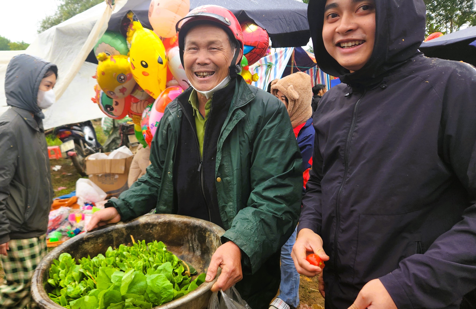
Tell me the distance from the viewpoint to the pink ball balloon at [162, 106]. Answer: Its depth is about 6.8 ft.
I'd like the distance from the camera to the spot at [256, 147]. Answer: It's roughly 3.6 ft from the lens.
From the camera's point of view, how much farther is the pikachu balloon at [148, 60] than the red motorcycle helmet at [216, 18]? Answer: Roughly 3.2 ft.
